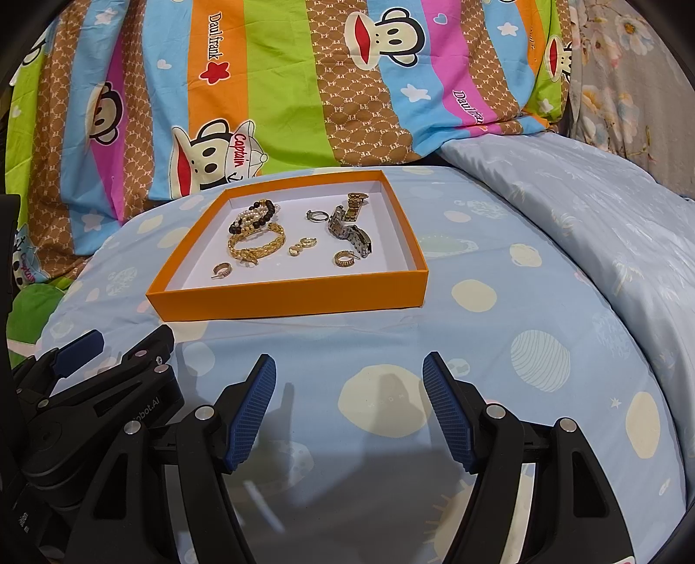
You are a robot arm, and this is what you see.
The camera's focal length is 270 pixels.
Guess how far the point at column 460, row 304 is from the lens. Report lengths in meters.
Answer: ~0.179 meters
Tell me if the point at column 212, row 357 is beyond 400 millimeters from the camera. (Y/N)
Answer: N
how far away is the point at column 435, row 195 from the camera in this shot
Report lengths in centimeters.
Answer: ~31.7 centimeters
